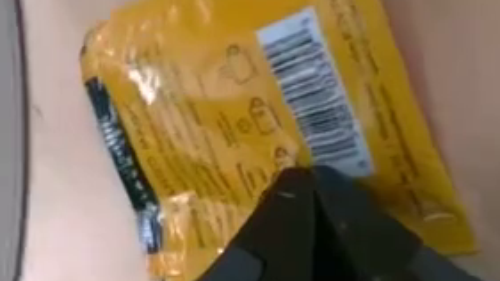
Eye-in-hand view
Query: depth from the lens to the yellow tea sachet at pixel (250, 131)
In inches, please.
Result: 4.4 inches.
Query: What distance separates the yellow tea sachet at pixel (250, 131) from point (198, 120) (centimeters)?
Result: 1.2 centimeters.
